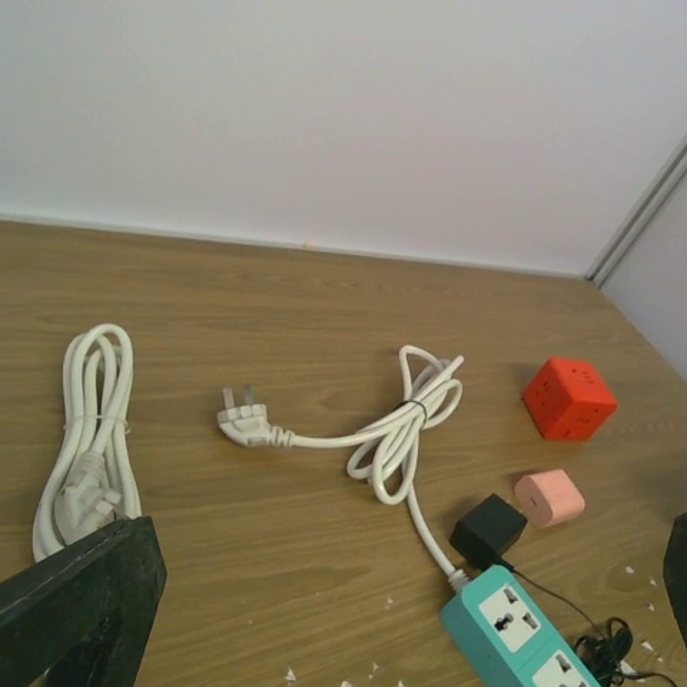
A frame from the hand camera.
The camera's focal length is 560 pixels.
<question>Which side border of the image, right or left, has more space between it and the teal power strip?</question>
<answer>left</answer>
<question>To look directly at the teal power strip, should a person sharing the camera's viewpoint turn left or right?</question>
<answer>right</answer>
